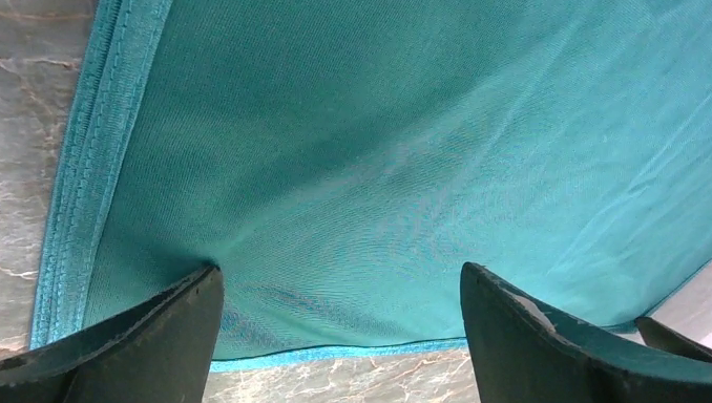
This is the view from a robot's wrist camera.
point (301, 68) depth value - 11.9 cm
more remote of point (608, 114) and point (316, 260) - point (608, 114)
point (690, 301) distance from lens - 49.2 cm
closer to viewer point (321, 293) vs point (213, 306) - point (213, 306)
depth at point (518, 218) - 22.1 cm
